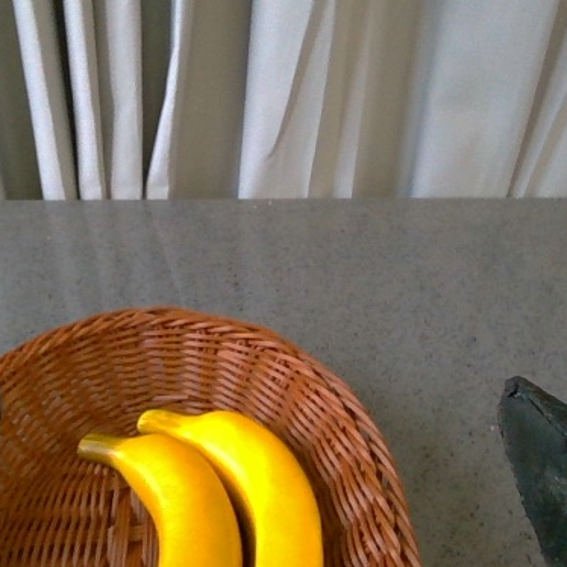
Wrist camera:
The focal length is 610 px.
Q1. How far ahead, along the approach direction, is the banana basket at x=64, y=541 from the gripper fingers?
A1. 123 millimetres.

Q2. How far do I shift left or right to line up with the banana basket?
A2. 80 millimetres to the left.

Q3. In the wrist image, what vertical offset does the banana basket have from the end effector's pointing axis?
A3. 219 millimetres down.

